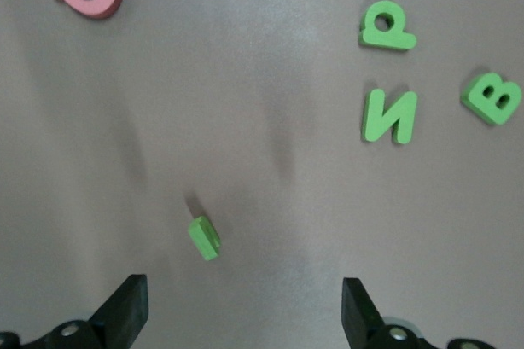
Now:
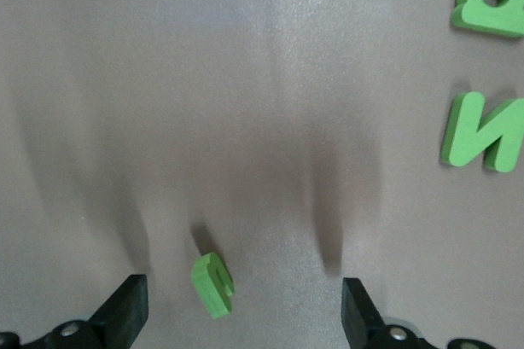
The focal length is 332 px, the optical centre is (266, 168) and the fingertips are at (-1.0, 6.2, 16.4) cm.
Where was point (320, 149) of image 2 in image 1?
[276, 135]
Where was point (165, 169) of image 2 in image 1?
[162, 157]
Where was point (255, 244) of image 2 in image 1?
[234, 208]
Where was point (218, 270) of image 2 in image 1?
[207, 228]
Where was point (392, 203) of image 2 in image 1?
[331, 172]
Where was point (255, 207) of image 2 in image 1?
[232, 181]
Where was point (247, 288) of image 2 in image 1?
[230, 241]
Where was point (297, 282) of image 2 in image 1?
[267, 235]
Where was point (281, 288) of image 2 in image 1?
[255, 240]
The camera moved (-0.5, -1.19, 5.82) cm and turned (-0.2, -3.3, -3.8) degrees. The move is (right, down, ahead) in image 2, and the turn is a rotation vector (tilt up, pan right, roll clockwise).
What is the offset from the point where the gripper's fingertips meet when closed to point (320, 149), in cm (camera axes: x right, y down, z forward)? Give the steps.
Same point in image 1: (276, 135)
Lens distortion: small
Without the rotation = (276, 135) rotated by (0.2, 3.3, 3.8) degrees = (297, 135)
Parallax in x = 297 - 320 = -23 px
Pixels from centre = 297 - 266 = 31 px
Depth = (focal length · move right - pixels from centre · move ahead) / parallax = (332 · (-0.5) - 31 · 5.82) / (-23) = (-166 - 180.42) / (-23) = -346.42 / (-23) = 15.1 cm
Right of the camera = (x - centre x) · depth / focal length = (320 - 266) · 15.1 / 332 = 2.5 cm
Down from the camera = (y - centre y) · depth / focal length = (149 - 168) · 15.1 / 332 = -0.9 cm
From the fingertips = (right, down, depth) - fingertips = (2.5, -0.9, 15.1) - (-1.0, 6.2, 16.4) = (3.5, -7.1, -1.3) cm
Is that point where the fingertips would close? no
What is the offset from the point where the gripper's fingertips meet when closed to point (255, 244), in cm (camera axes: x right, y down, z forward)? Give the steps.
Same point in image 1: (234, 208)
Lens distortion: small
Without the rotation = (234, 208) rotated by (0.2, 3.3, 3.8) degrees = (251, 205)
Parallax in y = 205 - 244 = -39 px
Pixels from centre = 205 - 168 = 37 px
Depth = (focal length · move down - pixels from centre · move ahead) / parallax = (332 · (-1.19) - 37 · 5.82) / (-39) = (-395.08 - 215.34) / (-39) = -610.42 / (-39) = 15.7 cm
Right of the camera = (x - centre x) · depth / focal length = (255 - 266) · 15.7 / 332 = -0.5 cm
Down from the camera = (y - centre y) · depth / focal length = (244 - 168) · 15.7 / 332 = 3.6 cm
From the fingertips = (right, down, depth) - fingertips = (-0.5, 3.6, 15.7) - (-1.0, 6.2, 16.4) = (0.5, -2.6, -0.7) cm
Is that point where the fingertips would close? no
